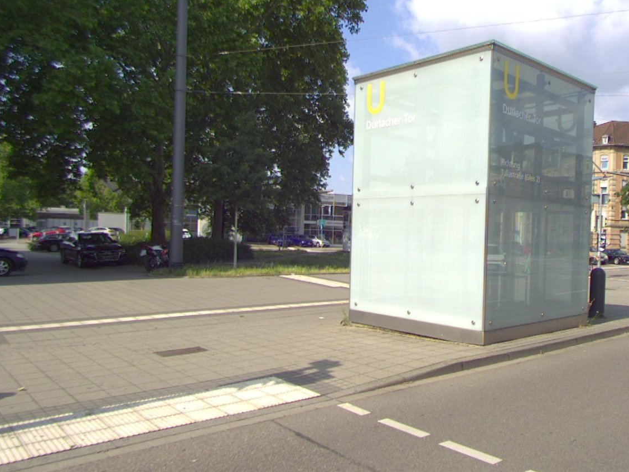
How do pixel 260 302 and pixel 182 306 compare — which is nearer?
pixel 182 306

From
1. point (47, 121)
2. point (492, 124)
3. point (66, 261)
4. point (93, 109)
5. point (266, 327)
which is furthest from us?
point (66, 261)

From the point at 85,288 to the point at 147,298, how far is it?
2461 mm

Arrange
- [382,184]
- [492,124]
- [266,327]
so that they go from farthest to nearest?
[266,327], [382,184], [492,124]

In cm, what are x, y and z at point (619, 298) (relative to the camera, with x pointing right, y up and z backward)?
(854, -169, -1478)

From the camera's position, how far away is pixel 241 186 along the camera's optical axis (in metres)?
19.8

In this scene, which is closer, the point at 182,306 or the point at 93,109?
the point at 182,306

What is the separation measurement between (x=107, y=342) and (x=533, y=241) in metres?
6.47

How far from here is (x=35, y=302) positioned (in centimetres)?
1179

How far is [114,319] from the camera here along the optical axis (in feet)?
33.1

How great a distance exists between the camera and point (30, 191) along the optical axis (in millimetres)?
33392

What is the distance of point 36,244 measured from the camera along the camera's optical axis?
4511 centimetres

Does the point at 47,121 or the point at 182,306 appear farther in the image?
the point at 47,121

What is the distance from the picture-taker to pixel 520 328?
26.6 ft

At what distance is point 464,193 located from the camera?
7629mm

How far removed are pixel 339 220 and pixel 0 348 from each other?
17.0 ft

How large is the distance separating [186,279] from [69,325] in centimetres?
710

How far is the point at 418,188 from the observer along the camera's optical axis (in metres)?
8.25

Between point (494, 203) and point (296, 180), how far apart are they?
27.1 metres

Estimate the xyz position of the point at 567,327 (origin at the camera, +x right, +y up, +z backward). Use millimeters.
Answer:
(4375, -1518, -9175)

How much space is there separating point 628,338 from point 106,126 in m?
18.0

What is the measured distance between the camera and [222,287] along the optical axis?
582 inches

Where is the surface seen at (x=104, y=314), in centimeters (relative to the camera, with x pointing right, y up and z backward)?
(-380, -138, -1049)
